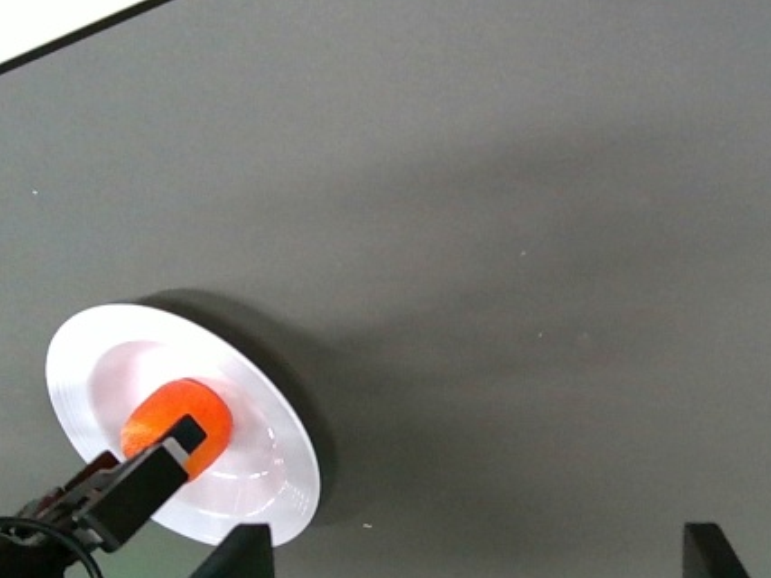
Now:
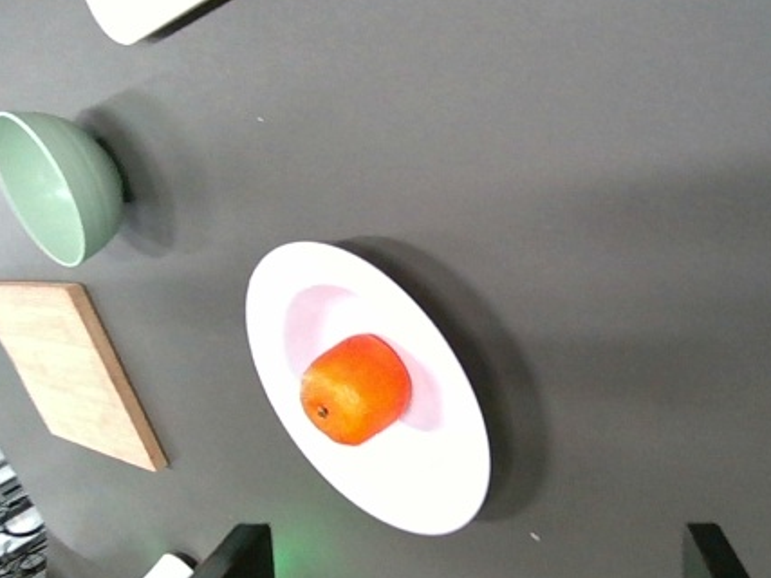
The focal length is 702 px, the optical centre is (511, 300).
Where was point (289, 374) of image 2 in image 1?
[104, 434]
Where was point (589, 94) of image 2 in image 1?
[352, 155]
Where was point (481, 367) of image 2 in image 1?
[295, 389]
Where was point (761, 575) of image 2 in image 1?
[549, 507]
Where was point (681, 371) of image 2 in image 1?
[461, 361]
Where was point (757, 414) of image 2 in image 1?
[523, 384]
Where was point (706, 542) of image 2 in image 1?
on the gripper
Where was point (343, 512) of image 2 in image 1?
[178, 552]
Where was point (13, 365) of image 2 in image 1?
out of view
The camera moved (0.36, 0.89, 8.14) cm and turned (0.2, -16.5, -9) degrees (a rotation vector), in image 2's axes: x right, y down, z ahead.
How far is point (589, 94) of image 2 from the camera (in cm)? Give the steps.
Same point in image 1: (352, 155)
Lens distortion: small
With the camera's turn undone = (352, 155) rotated by (-0.2, 16.5, 9) degrees = (580, 153)
Disparity in y = 153 − 94 = 59 px
Pixels from centre = 153 − 300 = -147 px
Depth = (focal length × move down − pixels from centre × move ahead) / disparity = (702 × 0.89 − (-147) × 8.14) / 59 = (624.78 − (-1196.58)) / 59 = 1821.36 / 59 = 30.9 cm
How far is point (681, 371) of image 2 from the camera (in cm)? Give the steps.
Same point in image 1: (461, 361)
Lens distortion: small
With the camera's turn undone = (461, 361) rotated by (-0.2, 16.5, 9) degrees = (655, 372)
Disparity in x = 655 − 681 = -26 px
Pixels from centre = 655 − 511 = 144 px
Depth = (focal length × move right − pixels from centre × move ahead) / disparity = (702 × 0.36 − 144 × 8.14) / (-26) = (252.72 − 1172.16) / (-26) = -919.44 / (-26) = 35.4 cm
